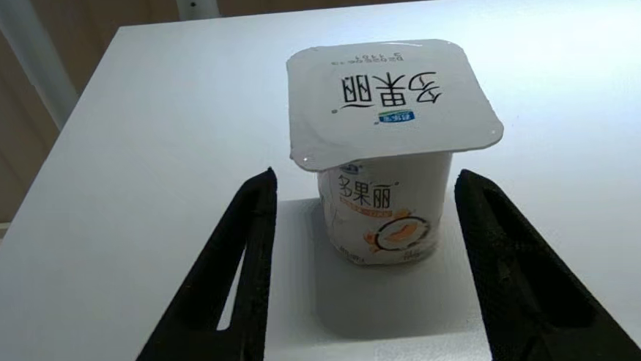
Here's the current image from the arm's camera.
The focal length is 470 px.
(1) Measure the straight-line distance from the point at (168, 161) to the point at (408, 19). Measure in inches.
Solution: 7.8 inches.
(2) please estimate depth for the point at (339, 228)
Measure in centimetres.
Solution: 17.3 centimetres.
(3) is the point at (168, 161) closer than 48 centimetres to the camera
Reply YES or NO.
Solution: YES.
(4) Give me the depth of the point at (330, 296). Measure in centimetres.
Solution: 17.1 centimetres.
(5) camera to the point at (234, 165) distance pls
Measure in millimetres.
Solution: 234 millimetres.
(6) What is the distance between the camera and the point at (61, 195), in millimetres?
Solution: 229 millimetres.
